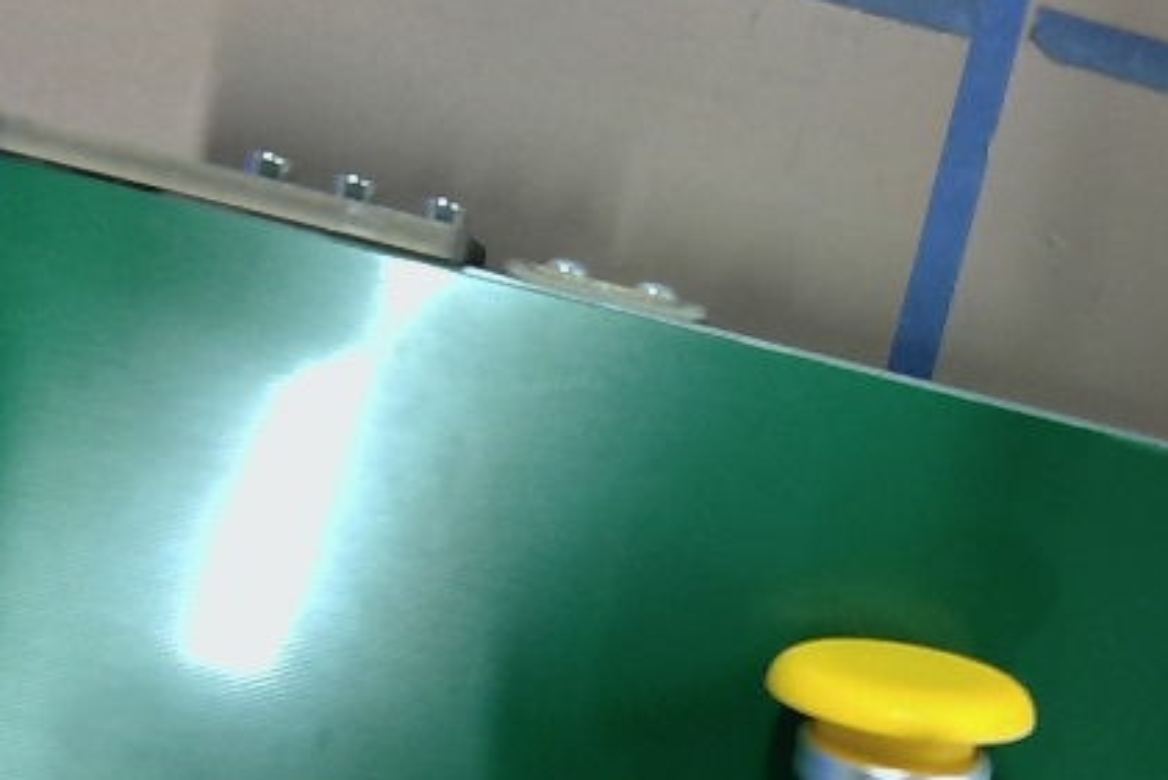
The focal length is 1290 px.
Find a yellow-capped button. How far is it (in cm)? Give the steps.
Position in the image: (889, 703)
Endpoints: (765, 683), (1034, 727)
Span in pixels = √((1034 - 765)² + (727 - 683)²) = 273 px
True span ≈ 4.3 cm
Distance from the camera = focal length × true span / span in pixels = 1290 × 4.3 / 273 = 20.3 cm
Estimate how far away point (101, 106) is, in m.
0.27
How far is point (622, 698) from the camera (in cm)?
21.2
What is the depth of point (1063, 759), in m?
0.22
